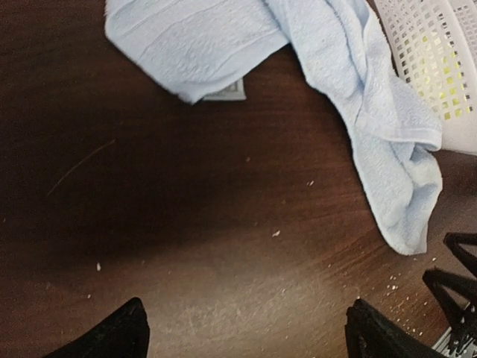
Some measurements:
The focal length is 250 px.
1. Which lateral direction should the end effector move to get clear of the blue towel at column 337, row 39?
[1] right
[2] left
2
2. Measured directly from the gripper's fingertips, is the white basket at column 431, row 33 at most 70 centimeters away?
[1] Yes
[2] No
1
